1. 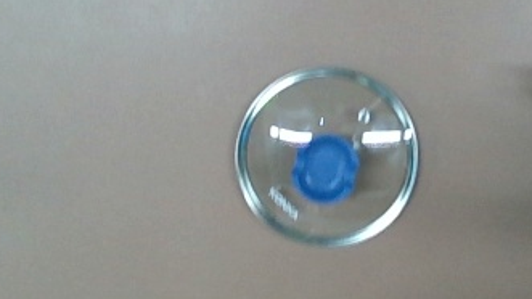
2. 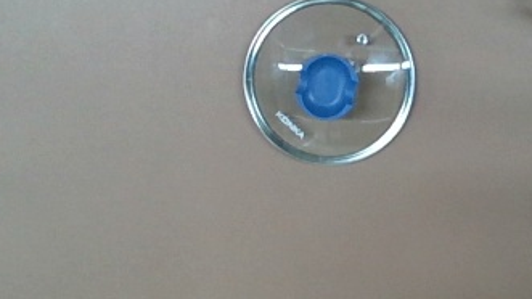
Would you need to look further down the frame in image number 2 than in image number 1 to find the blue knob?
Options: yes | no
no
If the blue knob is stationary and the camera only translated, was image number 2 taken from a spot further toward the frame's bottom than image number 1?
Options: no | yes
yes
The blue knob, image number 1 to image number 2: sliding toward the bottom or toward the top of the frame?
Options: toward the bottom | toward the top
toward the top
